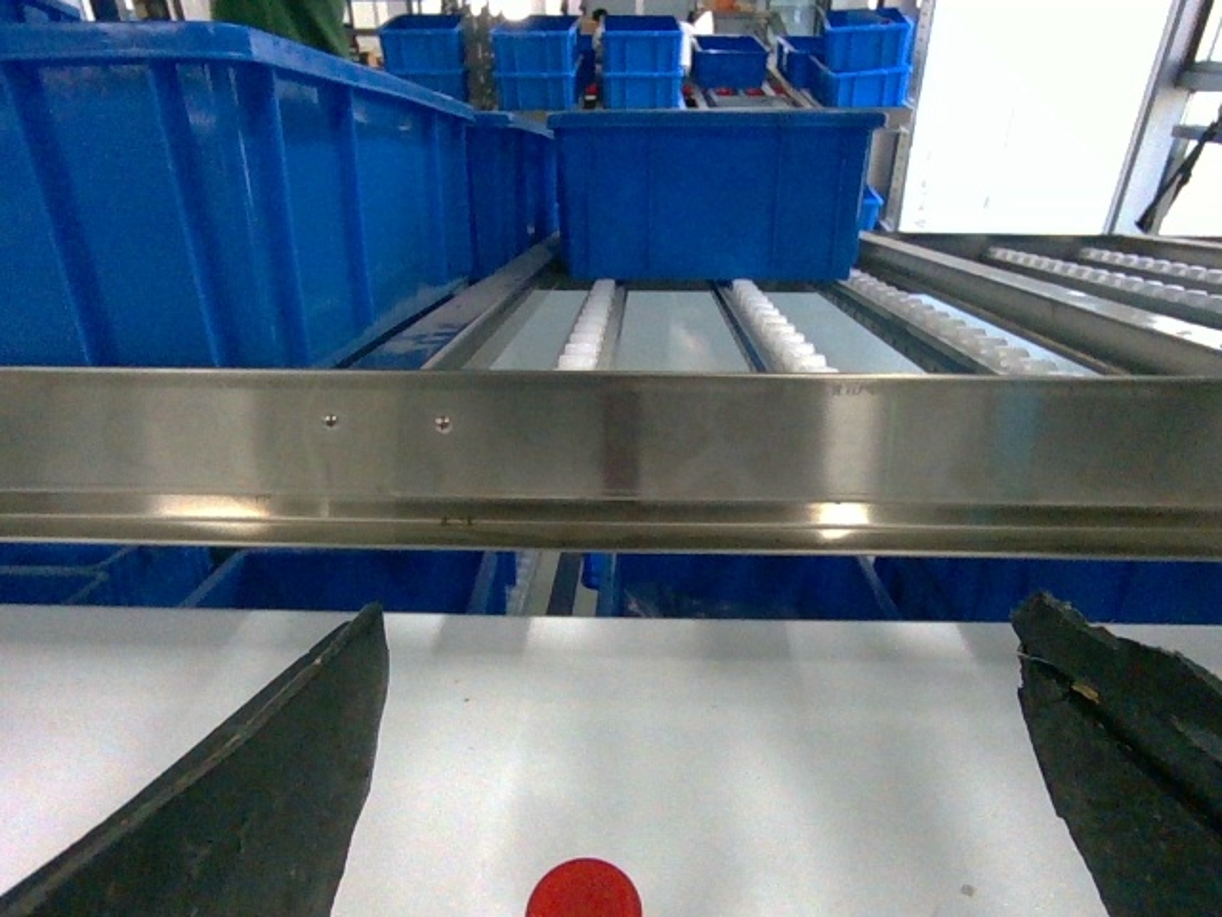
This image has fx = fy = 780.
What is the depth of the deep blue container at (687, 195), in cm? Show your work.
Actual span ≈ 32.1 cm
Endpoints: (560, 195), (860, 195)
Span in pixels = 860 − 560 = 300 px
Depth = focal length × actual span ÷ span in pixels = 780 × 32.1 ÷ 300 = 83.5 cm
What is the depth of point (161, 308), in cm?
37.2
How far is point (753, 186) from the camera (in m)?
0.818
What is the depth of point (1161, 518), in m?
0.395
